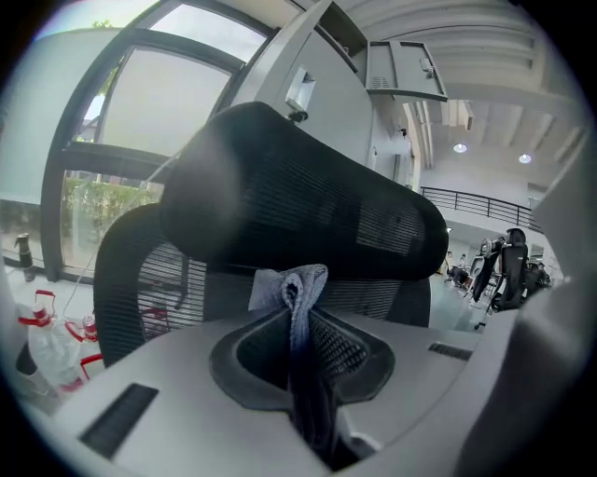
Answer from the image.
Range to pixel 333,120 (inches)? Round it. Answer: Estimated at 9in.
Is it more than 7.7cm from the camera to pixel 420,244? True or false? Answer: True
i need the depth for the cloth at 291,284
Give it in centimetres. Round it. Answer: 10cm or so.
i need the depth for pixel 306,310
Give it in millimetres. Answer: Somewhere near 97mm.
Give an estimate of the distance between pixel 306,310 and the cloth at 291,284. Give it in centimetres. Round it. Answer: Around 2cm, point to point.
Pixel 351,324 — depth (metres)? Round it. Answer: Close to 0.07m.
